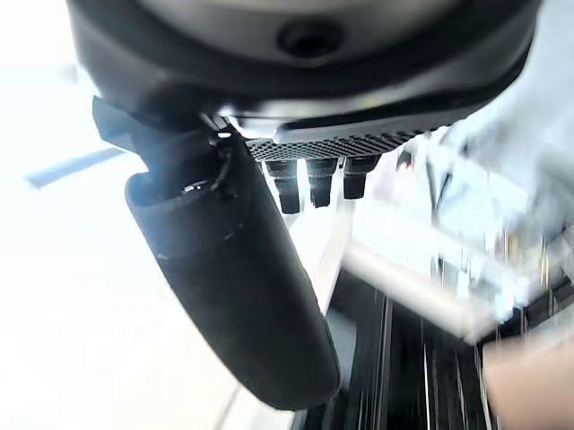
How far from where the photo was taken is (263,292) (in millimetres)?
63

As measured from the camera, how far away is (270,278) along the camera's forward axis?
0.063 meters

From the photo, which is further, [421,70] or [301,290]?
[301,290]

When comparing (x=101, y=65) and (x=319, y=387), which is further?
(x=319, y=387)

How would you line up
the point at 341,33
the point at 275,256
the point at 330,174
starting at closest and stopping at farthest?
the point at 341,33 < the point at 275,256 < the point at 330,174

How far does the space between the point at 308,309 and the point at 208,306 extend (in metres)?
0.026

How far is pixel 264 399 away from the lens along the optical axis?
0.083 meters

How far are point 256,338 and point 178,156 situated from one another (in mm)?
46

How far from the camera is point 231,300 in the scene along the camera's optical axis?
0.203ft

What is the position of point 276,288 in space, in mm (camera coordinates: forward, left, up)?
(64, 2, -15)

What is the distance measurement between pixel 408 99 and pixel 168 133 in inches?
1.85

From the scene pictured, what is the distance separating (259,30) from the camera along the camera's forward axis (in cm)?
4.1

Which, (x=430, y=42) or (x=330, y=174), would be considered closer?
(x=430, y=42)

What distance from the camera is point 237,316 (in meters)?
0.064

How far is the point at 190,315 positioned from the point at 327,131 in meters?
0.056

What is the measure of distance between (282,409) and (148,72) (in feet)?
0.311

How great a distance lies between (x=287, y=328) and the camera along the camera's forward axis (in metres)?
0.069

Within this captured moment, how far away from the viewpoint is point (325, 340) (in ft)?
0.263

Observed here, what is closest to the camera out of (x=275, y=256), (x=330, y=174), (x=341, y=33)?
(x=341, y=33)

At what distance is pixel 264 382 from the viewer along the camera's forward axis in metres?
0.076

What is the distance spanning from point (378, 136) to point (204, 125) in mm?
44

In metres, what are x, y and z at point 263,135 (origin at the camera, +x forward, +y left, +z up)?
(0.064, 0.005, 0.021)

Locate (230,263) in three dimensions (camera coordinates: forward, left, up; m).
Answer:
(0.059, 0.012, -0.008)
